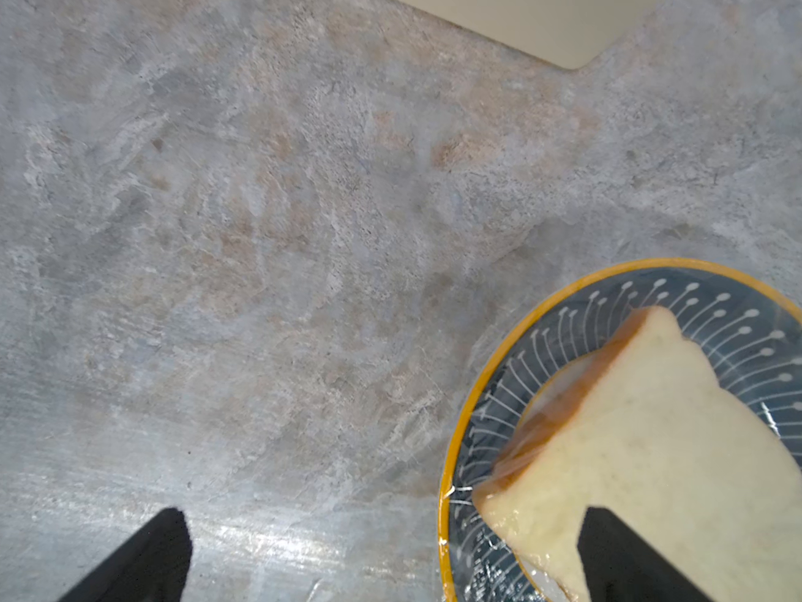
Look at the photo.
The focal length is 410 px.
The plate @ <775, 360> sideways from the fingers: how far, in meters? Reply in plain English.
=> Should be 0.180 m right.
What's the approach distance from the fingertips to the plate @ <775, 360>, in meters? Reply in plain English.
=> 0.100 m from the fingertips.
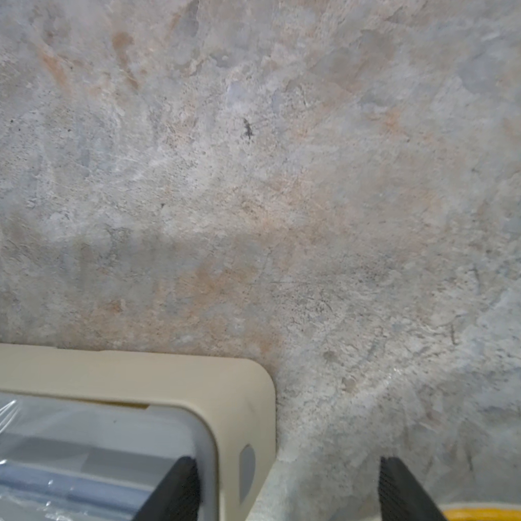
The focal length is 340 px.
The plastic wrap @ <8, 482> sideways from the fingers: how far, in meters? Reply in plain English.
=> Should be 0.095 m left.
What's the approach distance from the fingertips to the plastic wrap @ <8, 482>, in meters? Reply in plain English.
=> 0.010 m from the fingertips.
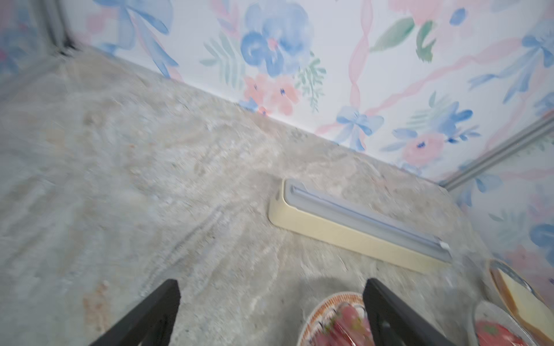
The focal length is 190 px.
The long cream box @ <318, 215> sideways from the fingers: how far, in meters? Reply in plain English.
=> Should be 0.067 m right.
What's the approach distance from the fingertips to the long cream box @ <318, 215>, in meters? Reply in plain English.
=> 0.167 m from the fingertips.
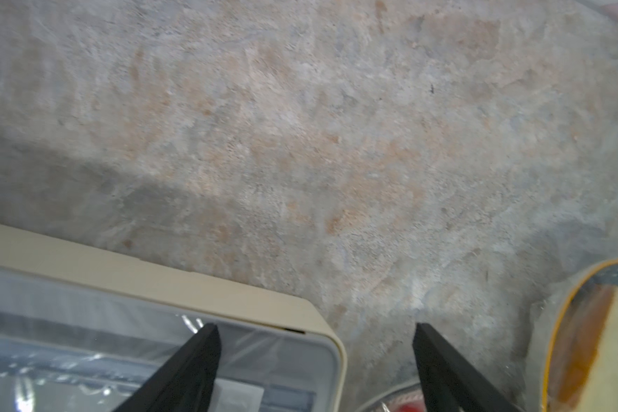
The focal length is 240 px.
The plastic wrap @ <573, 336> sideways from the fingers: how far, in meters? Reply in plain English.
=> Should be 0.205 m right.
What's the approach distance from the fingertips to the plastic wrap @ <573, 336>, in meters? Reply in plain English.
=> 0.066 m from the fingertips.
